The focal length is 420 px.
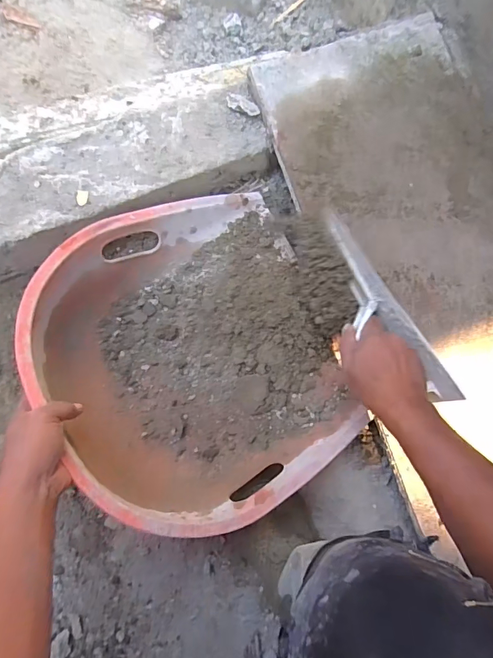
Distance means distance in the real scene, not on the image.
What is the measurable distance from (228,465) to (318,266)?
309 mm

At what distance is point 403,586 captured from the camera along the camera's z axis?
0.20 meters

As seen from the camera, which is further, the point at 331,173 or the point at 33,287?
the point at 331,173

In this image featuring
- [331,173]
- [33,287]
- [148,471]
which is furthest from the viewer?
[331,173]

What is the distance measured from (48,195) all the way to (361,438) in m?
0.58

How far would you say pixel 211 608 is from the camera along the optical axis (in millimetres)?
634

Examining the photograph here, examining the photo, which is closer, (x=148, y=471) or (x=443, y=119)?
(x=148, y=471)

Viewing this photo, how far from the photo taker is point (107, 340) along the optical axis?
0.63 metres

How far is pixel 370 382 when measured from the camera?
1.562ft

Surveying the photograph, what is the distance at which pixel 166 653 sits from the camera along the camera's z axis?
0.62 metres

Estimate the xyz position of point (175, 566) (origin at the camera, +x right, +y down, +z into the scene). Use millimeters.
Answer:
(-107, 362, 641)

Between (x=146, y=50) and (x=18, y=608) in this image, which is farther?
(x=146, y=50)

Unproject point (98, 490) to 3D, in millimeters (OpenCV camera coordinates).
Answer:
(-161, 176, 461)

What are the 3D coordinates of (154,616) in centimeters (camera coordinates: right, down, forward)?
(-13.6, 42.7, 62.5)

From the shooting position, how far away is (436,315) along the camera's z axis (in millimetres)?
610

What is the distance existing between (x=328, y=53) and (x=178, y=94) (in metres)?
0.29

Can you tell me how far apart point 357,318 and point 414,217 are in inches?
7.67

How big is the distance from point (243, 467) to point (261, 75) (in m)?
0.57

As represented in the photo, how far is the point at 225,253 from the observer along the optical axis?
2.143 feet

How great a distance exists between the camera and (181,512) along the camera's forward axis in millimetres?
509

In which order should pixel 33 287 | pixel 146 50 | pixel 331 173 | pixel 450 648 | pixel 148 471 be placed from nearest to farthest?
pixel 450 648 < pixel 33 287 < pixel 148 471 < pixel 331 173 < pixel 146 50

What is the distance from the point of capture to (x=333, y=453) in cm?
57.1

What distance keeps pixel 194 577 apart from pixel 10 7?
1252mm
